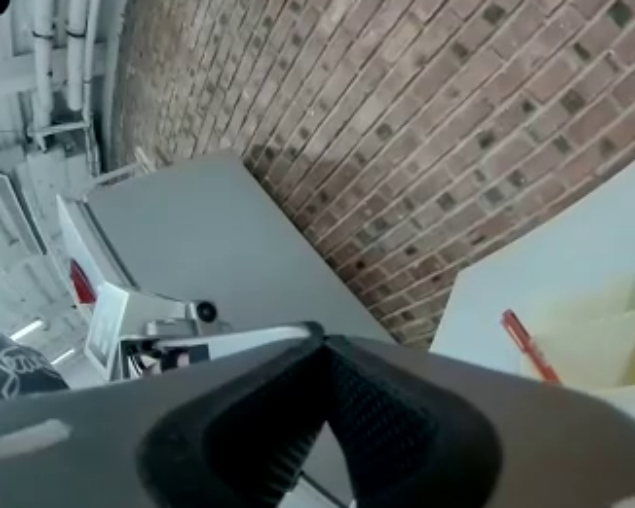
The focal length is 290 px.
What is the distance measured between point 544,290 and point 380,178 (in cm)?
46.3

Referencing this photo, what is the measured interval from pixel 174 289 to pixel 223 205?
0.937 feet

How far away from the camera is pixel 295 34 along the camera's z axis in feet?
2.089

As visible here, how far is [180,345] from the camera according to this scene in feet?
0.588

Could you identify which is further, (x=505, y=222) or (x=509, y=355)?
(x=505, y=222)

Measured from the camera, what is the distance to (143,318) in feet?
0.645

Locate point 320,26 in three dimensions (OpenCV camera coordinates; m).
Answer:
(0.005, -0.560, 0.590)

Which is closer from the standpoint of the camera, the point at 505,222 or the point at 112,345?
the point at 112,345

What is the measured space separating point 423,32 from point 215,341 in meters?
0.662

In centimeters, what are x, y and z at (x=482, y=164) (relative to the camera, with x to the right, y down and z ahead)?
(36.4, -18.6, 57.2)

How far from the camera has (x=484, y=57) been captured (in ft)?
1.473

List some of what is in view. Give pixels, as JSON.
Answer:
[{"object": "holder", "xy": [604, 335]}]

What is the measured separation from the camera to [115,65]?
4.069ft

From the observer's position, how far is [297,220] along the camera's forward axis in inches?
39.47

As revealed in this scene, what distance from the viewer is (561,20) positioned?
1.081 feet

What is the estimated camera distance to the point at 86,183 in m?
1.821

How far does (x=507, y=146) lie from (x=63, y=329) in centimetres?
554.0

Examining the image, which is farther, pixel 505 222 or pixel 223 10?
pixel 223 10
